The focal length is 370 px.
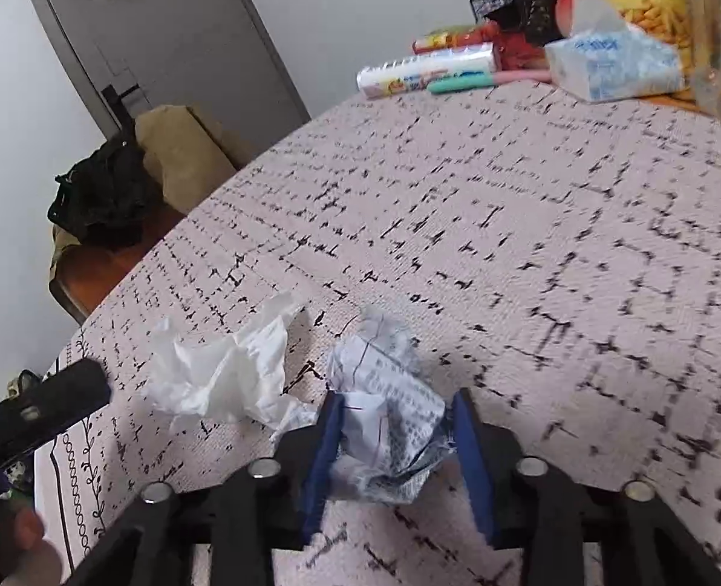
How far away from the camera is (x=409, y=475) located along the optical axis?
0.367 feet

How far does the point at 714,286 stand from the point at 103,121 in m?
1.804

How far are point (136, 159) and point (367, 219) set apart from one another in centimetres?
63.8

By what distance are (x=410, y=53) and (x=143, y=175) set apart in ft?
2.885

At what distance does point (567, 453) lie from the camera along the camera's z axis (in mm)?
116

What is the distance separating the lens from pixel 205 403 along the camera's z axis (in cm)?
14.8

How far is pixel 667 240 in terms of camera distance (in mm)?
154

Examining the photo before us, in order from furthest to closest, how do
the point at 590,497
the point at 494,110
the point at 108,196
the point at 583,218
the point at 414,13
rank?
the point at 414,13 > the point at 108,196 > the point at 494,110 > the point at 583,218 > the point at 590,497

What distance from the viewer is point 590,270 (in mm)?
165

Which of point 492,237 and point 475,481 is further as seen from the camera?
point 492,237

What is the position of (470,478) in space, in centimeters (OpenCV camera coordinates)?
(2.7, 4.7, 8.2)

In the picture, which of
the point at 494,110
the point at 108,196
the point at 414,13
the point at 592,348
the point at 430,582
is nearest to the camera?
the point at 430,582

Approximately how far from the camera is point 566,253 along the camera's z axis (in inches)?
7.07

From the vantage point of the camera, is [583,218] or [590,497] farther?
[583,218]

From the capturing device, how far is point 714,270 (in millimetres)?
128

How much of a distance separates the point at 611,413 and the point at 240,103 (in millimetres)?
1862

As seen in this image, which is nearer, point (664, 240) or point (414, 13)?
point (664, 240)

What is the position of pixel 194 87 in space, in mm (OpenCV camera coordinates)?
(-772, -927, 1380)

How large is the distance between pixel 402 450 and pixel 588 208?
0.603 feet

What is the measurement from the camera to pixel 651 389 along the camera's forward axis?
11.5cm

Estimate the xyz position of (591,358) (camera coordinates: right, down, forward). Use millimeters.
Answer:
(100, 28, 137)

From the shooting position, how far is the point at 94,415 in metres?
0.260

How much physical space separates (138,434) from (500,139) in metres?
0.372
